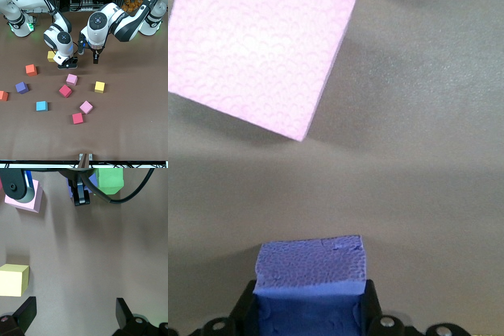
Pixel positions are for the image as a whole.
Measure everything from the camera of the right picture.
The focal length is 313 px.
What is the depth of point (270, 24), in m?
0.109
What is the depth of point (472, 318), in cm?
20.9
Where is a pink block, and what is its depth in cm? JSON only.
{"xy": [256, 54], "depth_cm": 11.1}
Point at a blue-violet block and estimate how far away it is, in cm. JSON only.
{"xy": [307, 296], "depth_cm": 13.5}
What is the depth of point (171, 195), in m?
0.182
